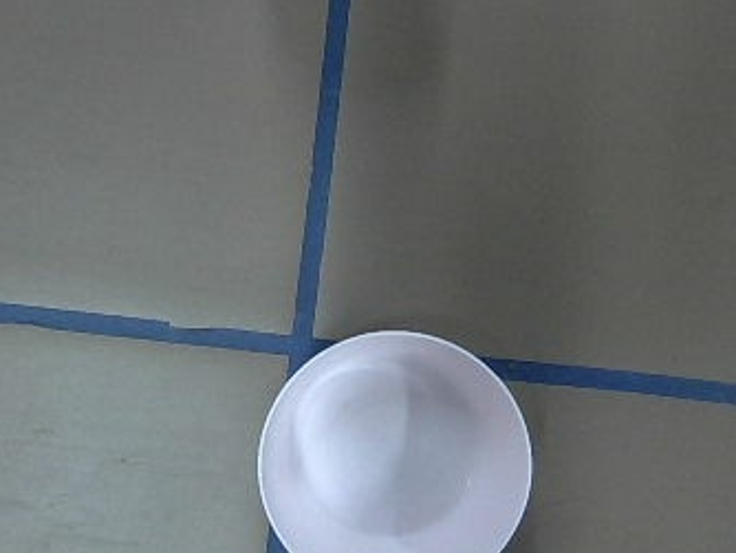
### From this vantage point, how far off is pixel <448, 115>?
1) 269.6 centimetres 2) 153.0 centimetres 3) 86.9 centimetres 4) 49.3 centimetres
4

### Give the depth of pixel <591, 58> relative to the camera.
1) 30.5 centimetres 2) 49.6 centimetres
2

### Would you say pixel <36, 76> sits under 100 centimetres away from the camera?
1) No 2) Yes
2

